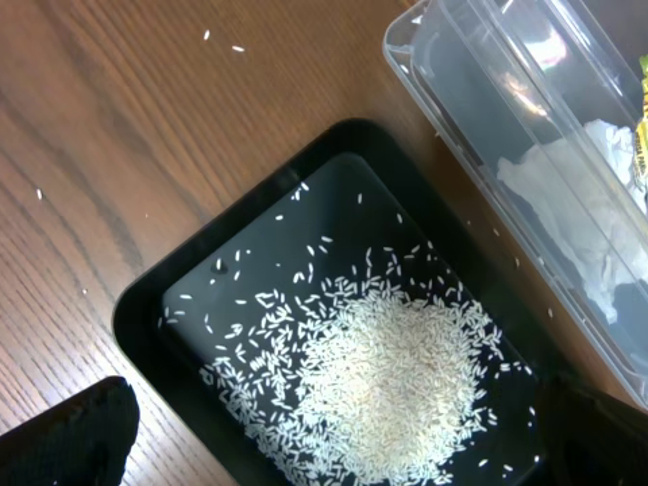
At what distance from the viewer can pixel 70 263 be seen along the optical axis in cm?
26.6

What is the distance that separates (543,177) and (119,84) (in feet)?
0.86

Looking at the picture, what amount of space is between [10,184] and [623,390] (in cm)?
42.6

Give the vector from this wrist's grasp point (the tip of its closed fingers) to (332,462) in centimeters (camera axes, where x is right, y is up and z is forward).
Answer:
(0.5, -10.5, 18.1)

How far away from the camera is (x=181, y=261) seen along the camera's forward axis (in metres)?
0.26

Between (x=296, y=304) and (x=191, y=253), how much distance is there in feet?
0.23

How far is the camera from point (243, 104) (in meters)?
0.28

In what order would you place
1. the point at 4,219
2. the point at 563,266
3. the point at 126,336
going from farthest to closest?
1. the point at 563,266
2. the point at 4,219
3. the point at 126,336

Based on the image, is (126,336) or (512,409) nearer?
(126,336)

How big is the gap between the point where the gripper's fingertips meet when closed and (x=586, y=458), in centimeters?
5.1

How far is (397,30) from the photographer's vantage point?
0.951 ft

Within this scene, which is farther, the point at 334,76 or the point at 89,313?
the point at 334,76

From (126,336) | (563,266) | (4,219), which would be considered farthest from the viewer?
(563,266)

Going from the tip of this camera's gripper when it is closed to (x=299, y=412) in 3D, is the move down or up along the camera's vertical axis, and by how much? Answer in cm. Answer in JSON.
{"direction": "down", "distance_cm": 7.2}

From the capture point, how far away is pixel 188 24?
0.28 m

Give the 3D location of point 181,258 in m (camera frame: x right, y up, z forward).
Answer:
(-0.084, -0.009, 0.259)

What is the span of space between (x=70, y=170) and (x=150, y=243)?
2.55 inches

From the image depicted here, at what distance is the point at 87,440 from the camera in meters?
0.08

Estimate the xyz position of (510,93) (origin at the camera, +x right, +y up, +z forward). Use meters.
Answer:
(0.095, 0.076, 0.220)

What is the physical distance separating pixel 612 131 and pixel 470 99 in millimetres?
100

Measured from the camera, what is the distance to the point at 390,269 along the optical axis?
0.934 ft

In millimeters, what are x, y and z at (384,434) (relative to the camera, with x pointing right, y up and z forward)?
(39, -123, 280)

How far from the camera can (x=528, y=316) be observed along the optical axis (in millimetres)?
291

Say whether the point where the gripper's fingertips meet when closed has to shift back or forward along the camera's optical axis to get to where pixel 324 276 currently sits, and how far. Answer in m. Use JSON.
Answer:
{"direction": "forward", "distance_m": 0.185}

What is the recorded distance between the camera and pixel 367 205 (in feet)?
0.93

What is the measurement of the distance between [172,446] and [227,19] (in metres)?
0.27

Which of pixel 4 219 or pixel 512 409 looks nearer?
pixel 4 219
